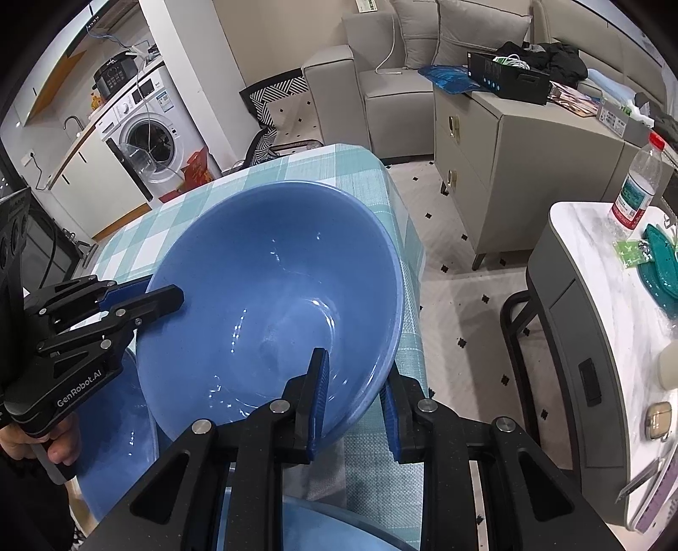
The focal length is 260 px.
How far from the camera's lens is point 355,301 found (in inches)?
6.21

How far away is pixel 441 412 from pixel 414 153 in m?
1.12

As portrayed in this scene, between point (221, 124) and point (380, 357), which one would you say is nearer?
point (380, 357)

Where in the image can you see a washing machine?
[148, 132]

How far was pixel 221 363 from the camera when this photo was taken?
0.16 meters

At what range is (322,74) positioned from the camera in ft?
2.13

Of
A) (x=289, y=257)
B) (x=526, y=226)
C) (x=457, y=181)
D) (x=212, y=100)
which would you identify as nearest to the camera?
(x=289, y=257)

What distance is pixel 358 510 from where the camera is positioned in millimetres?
132

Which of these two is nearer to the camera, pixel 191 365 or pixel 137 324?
pixel 137 324

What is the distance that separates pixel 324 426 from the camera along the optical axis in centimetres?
9.1

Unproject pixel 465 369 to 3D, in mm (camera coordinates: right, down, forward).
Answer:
(278, 186, 571)

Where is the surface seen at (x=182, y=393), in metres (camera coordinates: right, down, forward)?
(-0.106, 0.063, 0.128)

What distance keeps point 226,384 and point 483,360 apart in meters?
0.59

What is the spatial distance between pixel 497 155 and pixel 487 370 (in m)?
0.48

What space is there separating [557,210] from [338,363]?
0.45m

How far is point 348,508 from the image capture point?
0.13m

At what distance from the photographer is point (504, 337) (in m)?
0.59

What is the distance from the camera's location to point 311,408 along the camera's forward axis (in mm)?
77
